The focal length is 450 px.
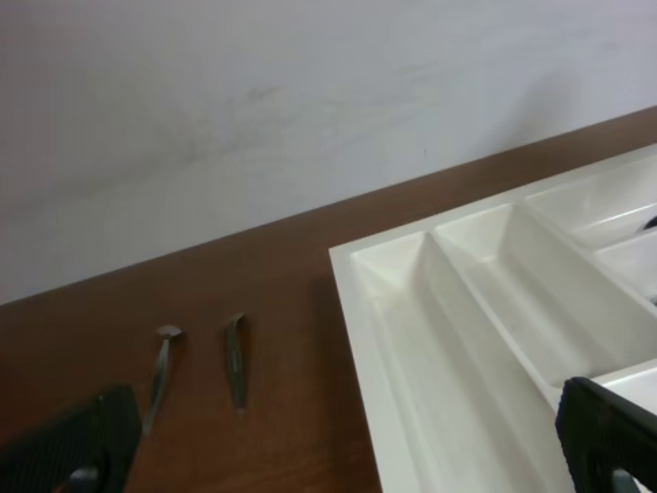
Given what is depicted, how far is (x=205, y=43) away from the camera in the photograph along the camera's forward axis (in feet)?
1.734

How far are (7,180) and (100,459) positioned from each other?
63.9cm

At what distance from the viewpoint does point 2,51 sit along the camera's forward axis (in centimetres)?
52.4

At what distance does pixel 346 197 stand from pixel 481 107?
0.709 feet

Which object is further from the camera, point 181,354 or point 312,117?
point 312,117

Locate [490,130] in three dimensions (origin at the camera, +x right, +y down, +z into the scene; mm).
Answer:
(221, -158, 594)

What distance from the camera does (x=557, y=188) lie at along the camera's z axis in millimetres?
389

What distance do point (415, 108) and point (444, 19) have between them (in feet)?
0.356

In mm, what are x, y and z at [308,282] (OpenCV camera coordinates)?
(-20, 38, 470)

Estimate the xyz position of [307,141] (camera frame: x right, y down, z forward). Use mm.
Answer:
(-27, -137, 587)

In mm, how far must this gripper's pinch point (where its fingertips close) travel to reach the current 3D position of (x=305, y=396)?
252

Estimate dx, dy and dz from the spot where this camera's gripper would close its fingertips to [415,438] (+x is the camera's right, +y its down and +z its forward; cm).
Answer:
(5.0, 8.5, 17.6)

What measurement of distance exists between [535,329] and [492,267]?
0.289 feet

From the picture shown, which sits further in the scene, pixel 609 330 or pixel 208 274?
pixel 208 274

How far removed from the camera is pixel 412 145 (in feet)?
1.958

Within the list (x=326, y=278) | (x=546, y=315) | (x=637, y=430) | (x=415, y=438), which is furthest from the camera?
(x=326, y=278)

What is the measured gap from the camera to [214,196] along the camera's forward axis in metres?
0.614

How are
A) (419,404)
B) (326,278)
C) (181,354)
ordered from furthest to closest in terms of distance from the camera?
(326,278) → (181,354) → (419,404)

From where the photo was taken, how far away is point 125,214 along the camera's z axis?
2.030 feet

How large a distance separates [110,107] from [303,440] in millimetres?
467

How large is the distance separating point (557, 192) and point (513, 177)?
0.146 m

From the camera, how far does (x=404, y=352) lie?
1.118ft

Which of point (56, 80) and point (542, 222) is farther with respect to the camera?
point (56, 80)

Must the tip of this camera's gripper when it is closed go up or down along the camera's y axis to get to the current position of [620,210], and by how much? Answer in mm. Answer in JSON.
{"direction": "up", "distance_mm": 68}

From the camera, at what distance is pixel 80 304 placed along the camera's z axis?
0.592 m

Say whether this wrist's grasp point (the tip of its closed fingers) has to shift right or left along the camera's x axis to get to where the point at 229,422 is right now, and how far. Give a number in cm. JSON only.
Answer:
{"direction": "left", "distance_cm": 7.8}

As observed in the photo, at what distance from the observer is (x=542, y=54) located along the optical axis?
0.550m
